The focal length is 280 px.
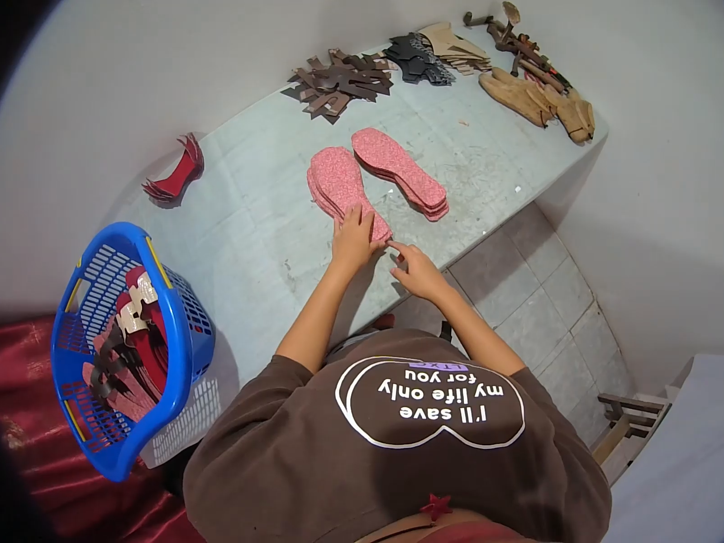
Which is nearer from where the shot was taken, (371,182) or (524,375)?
(524,375)

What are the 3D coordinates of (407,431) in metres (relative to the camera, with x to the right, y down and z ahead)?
(0.031, 0.118, 0.180)

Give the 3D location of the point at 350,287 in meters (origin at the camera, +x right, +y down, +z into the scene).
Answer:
(-0.023, 0.033, 0.583)

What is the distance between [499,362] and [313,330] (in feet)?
0.91

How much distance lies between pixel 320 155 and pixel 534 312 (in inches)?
50.89

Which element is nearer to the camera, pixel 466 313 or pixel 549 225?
pixel 466 313

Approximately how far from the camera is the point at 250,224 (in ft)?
1.97

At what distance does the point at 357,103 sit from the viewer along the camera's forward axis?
0.65 metres

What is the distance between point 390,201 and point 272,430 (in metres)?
0.52

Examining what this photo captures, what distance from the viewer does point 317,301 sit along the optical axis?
429 mm

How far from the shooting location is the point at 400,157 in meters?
0.58

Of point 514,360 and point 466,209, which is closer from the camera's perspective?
point 514,360

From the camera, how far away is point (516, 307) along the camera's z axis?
1267mm

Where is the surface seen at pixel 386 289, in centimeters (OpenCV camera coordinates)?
(4.9, 3.8, 56.7)

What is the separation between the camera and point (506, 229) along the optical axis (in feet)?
4.26

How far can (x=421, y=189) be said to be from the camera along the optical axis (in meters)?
0.56

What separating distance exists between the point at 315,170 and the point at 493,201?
1.372 feet

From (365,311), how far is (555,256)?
131.1cm

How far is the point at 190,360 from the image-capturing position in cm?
35.9

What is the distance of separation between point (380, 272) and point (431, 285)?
150mm

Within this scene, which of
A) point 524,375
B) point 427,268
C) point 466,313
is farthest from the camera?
point 427,268

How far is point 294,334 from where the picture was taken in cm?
40.4

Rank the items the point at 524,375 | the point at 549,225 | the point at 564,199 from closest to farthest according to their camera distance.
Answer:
the point at 524,375 → the point at 564,199 → the point at 549,225
